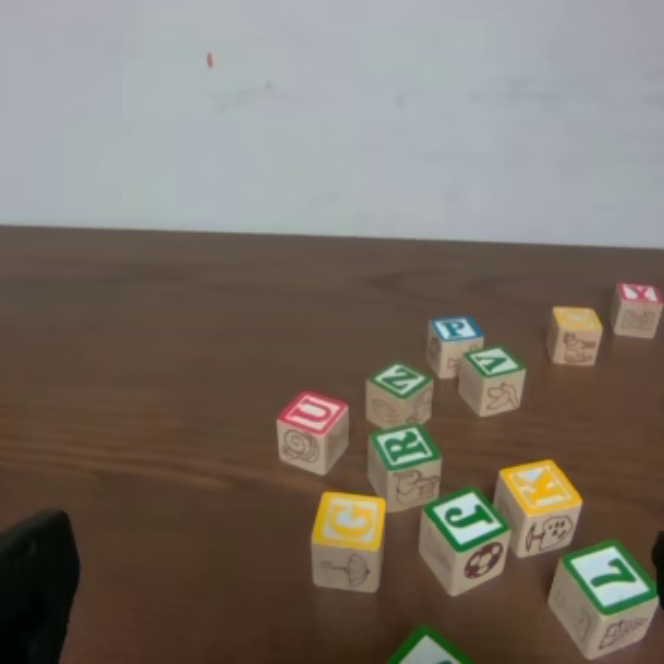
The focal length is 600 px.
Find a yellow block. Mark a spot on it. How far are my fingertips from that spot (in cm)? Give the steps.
Where the fingertips would meet: at (356, 545), depth ≈ 9.5 cm
Yellow block: at (351, 515), depth ≈ 26.9 cm
Ahead = object depth − fingertip depth = 26.9 − 9.5 = 17.4 cm
Right of the fingertips ≈ -0.4 cm
Down from the fingertips ≈ 4.8 cm
Distance = √(ahead² + right² + down²) = √(17.4² + (-0.4)² + 4.8²) = 18.1 cm
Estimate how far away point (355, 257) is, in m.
0.578
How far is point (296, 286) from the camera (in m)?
0.524
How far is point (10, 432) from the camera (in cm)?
36.1
